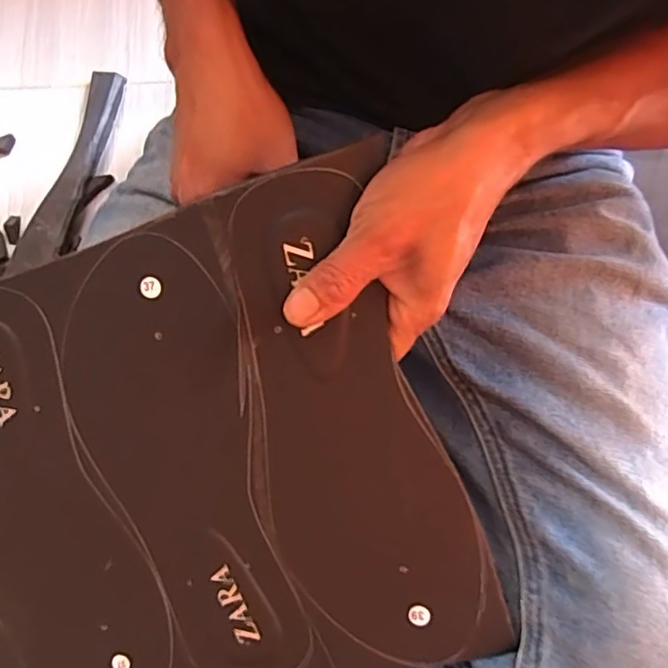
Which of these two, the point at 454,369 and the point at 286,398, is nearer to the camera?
the point at 286,398

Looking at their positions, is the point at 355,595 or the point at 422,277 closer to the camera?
the point at 422,277

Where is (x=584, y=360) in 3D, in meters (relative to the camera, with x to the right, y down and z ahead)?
(0.139, 0.016, 0.340)

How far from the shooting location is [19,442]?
0.996 ft

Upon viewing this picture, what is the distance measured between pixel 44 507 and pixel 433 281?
0.240m

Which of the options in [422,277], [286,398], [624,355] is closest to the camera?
[422,277]

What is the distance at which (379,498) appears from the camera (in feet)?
0.963

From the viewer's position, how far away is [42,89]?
21.87 inches

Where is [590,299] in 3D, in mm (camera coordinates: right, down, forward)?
(149, -19, 358)

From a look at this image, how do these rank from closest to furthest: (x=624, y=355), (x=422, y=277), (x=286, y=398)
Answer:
(x=422, y=277)
(x=286, y=398)
(x=624, y=355)

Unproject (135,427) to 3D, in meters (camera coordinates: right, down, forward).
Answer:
(-0.104, 0.050, 0.298)

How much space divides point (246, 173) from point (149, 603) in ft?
0.797

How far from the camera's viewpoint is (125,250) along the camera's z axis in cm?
28.4

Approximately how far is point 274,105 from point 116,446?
20.0cm

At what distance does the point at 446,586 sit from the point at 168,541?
0.483ft

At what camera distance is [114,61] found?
0.577 m

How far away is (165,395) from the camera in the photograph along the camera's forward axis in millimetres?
295

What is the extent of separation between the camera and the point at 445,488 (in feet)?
0.944

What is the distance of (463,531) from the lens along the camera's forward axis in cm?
28.8

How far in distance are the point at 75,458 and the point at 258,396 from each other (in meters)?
0.108

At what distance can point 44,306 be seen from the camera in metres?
0.292

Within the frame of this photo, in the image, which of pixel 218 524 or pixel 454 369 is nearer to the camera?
pixel 218 524

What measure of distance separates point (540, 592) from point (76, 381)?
25.9 centimetres
